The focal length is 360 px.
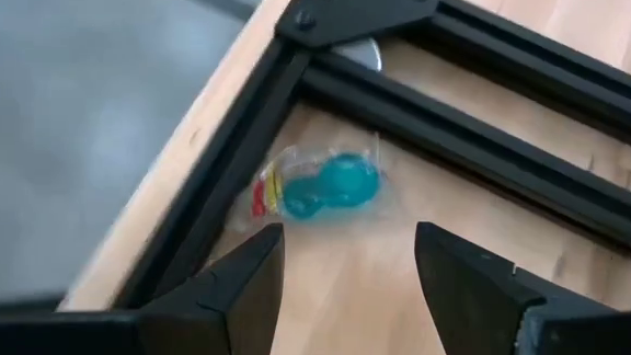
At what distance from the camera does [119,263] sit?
14.8 centimetres

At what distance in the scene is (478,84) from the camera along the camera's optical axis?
0.568ft

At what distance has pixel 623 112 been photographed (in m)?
0.16

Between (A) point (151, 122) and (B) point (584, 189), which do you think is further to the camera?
(A) point (151, 122)

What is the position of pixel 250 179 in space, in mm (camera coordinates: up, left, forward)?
(-1, 27, 150)

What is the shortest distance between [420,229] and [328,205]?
0.06m

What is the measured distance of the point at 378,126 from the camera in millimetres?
159

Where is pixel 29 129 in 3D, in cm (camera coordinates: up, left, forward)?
(12.8, 76.7, 95.2)

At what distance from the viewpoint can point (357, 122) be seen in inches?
6.45

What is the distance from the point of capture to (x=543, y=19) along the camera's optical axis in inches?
7.18

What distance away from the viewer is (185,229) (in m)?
0.14

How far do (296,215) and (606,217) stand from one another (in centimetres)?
12.9

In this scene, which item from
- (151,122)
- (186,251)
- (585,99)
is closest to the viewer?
(186,251)

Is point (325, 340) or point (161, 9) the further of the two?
point (161, 9)

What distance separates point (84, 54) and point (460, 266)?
1.22m

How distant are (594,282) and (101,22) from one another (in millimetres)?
1254

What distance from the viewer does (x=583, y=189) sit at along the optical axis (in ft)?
0.49

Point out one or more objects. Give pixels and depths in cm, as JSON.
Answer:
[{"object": "corner bracket", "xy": [364, 7], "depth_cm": 15.6}]
